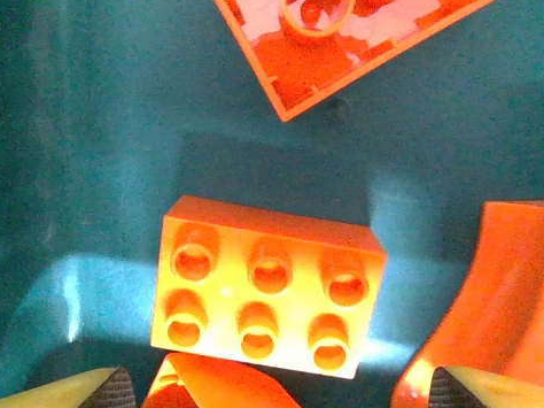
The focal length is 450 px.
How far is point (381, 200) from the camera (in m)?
0.110
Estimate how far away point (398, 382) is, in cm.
12.3
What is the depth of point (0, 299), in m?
0.100
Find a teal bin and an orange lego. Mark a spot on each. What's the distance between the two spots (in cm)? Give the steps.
Teal bin: at (80, 91), depth ~ 10.3 cm
Orange lego: at (270, 287), depth ~ 9.5 cm
Gap in the image plane ~ 6.3 cm
Depth gap = 10.3 - 9.5 = 0.8 cm
Total distance = sqrt(gap in the image plane**2 + depth gap**2) = sqrt(6.3**2 + 0.8**2) = 6.4 cm
